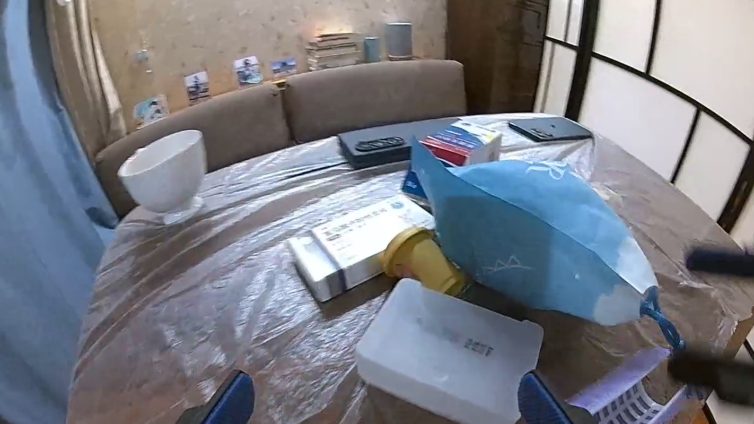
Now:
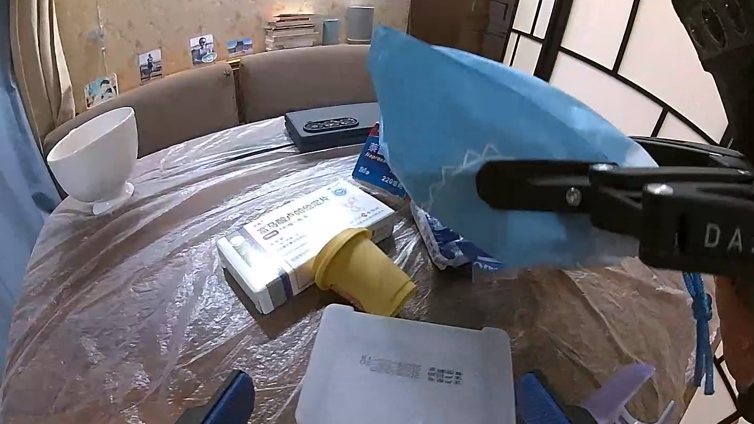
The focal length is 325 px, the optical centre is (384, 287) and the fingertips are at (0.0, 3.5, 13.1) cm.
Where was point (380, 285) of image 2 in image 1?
[437, 271]
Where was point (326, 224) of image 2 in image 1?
[382, 233]
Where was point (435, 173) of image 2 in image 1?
[470, 196]
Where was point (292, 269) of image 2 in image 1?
[348, 266]
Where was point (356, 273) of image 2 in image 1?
[417, 259]
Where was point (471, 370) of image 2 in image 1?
[502, 348]
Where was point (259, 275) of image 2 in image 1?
[324, 271]
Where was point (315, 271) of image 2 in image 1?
[383, 258]
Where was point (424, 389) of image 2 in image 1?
[462, 358]
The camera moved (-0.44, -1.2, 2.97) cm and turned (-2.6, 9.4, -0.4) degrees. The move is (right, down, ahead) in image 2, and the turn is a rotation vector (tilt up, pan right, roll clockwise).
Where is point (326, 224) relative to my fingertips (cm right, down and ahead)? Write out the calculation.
In image 1: (382, 233)
Lens distortion: too large to triangulate
Depth: about 17.3 cm
Right of the camera = (x - centre x) * depth / focal length = (326 - 384) * 17.3 / 325 = -3.1 cm
Down from the camera = (y - centre y) * depth / focal length = (224 - 287) * 17.3 / 325 = -3.4 cm
From the fingertips = (right, down, depth) - fingertips = (-3.1, -3.4, 17.3) - (0.0, 3.5, 13.1) = (-3.1, -6.9, 4.2) cm
If I closed now, would that point be between the fingertips? no
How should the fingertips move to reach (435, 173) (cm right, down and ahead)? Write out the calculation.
In image 1: (470, 196)
Lens distortion: too large to triangulate
Depth: about 11.7 cm
Right of the camera: about 1.9 cm
Down from the camera: about -4.3 cm
From the fingertips = (right, down, depth) - fingertips = (1.9, -4.3, 11.7) - (0.0, 3.5, 13.1) = (1.9, -7.8, -1.4) cm
If I closed now, would that point be between the fingertips? no
